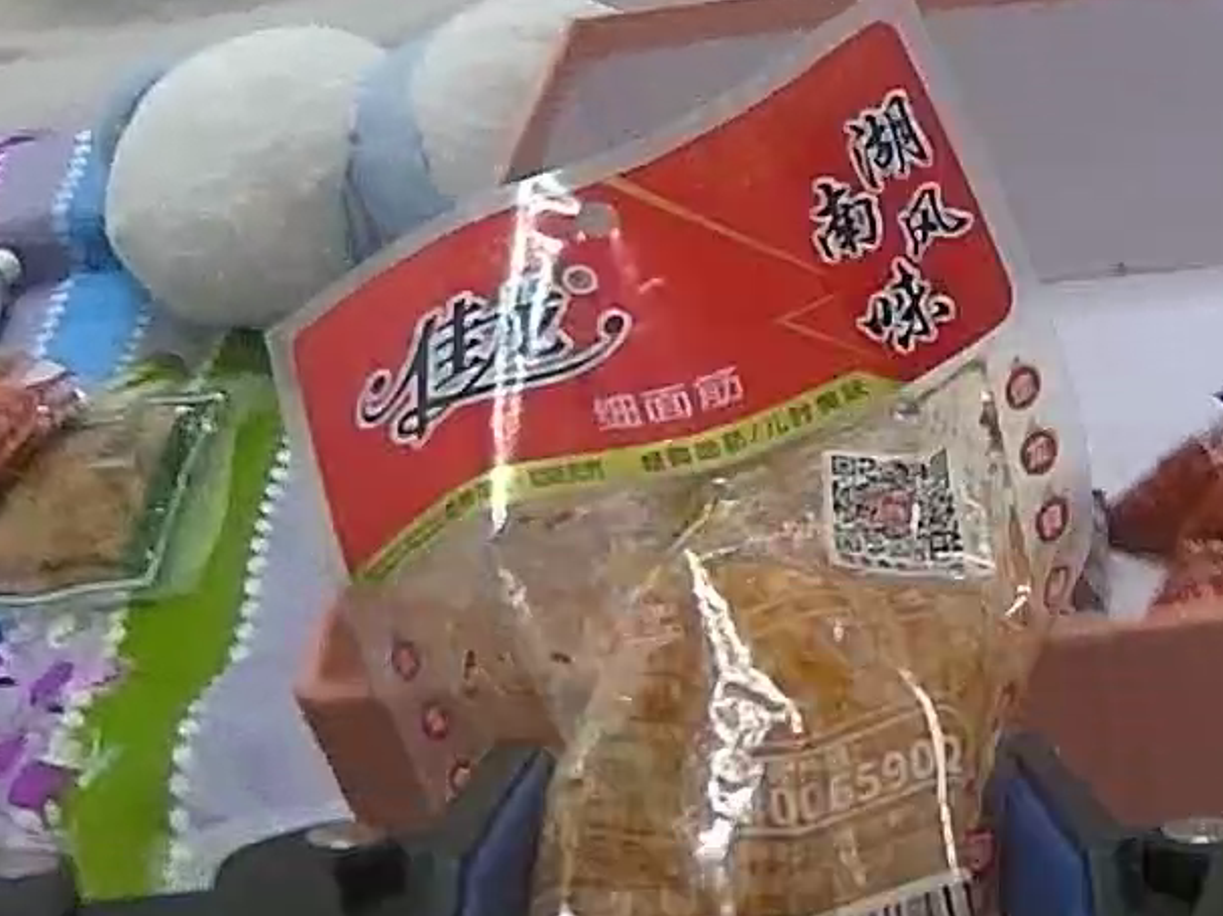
Which border of the frame, right or left, lies nearest the white-and-blue plush toy? -> Left
Which side of the frame, left or right, holds the white-and-blue plush toy? -> Left
